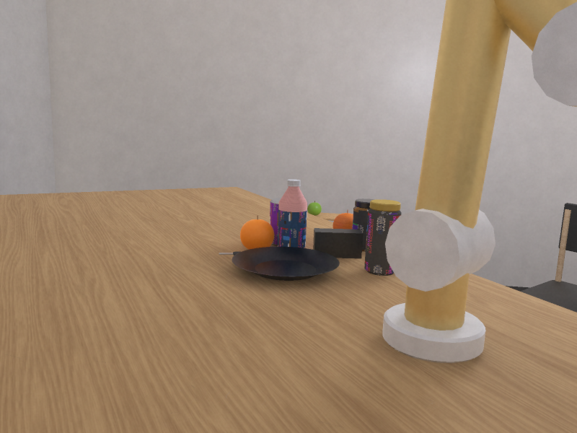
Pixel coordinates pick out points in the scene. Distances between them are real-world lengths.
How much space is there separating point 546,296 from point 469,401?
6.518ft

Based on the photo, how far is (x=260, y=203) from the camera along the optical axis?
1856 mm

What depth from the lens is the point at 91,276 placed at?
980 mm

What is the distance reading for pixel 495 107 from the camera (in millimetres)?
654

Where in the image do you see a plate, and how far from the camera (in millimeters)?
[285,263], 1102 millimeters

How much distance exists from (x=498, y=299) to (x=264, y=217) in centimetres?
81.8

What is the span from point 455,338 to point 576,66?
0.356 metres

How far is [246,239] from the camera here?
1174 millimetres

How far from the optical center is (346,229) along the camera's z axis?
1.192m

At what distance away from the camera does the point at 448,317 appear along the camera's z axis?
69.8 centimetres

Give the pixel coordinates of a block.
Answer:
[339, 242]

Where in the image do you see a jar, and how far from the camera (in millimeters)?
(378, 235), 1033 millimeters

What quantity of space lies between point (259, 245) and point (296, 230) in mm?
92

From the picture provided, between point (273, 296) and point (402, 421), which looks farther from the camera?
point (273, 296)

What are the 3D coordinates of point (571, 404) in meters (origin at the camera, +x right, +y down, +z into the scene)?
(0.326, 0.216, 0.592)

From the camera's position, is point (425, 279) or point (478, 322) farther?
point (478, 322)

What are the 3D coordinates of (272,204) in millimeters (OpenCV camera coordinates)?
(-39, -29, 1246)

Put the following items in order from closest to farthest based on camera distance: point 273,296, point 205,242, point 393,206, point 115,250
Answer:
point 273,296
point 393,206
point 115,250
point 205,242

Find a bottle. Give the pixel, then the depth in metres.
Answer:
(292, 216), 1.162 metres

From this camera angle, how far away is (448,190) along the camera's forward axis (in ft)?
2.172

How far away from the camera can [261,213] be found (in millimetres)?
1668
